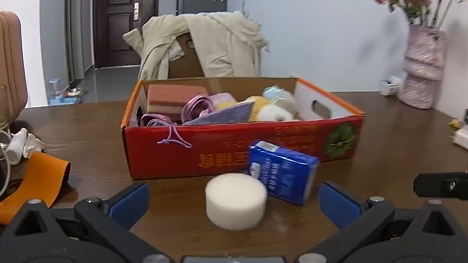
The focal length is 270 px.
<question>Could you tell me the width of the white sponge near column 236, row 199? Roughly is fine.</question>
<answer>6 cm</answer>
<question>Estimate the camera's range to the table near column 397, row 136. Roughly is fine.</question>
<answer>46 cm</answer>
